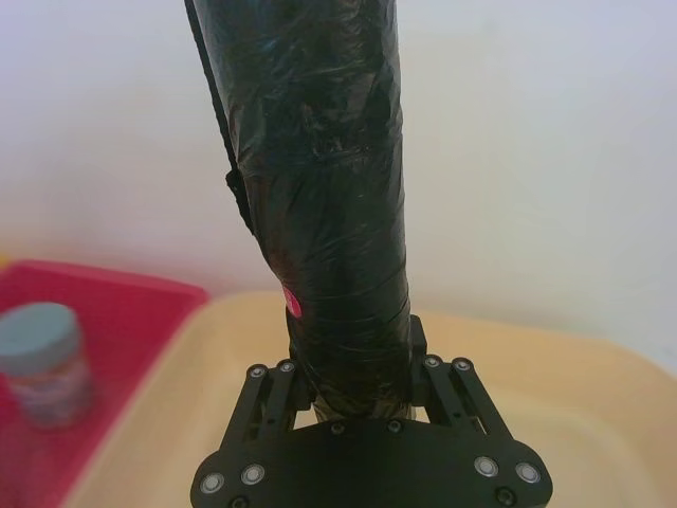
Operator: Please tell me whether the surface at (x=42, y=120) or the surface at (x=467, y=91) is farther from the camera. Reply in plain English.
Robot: the surface at (x=42, y=120)
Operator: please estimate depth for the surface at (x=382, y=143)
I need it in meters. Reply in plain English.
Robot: It's roughly 0.094 meters from the lens.
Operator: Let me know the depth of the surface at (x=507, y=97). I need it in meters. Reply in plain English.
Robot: 0.255 meters, roughly.
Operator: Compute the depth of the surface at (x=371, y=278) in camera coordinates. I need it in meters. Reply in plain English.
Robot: The camera is 0.113 meters from the surface at (x=371, y=278).
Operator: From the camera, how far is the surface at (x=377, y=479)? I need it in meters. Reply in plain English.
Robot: Depth: 0.099 meters.
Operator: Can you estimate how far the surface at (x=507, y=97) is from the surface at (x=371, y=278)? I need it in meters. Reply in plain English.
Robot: ~0.199 meters
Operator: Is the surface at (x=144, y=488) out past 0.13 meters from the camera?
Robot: yes
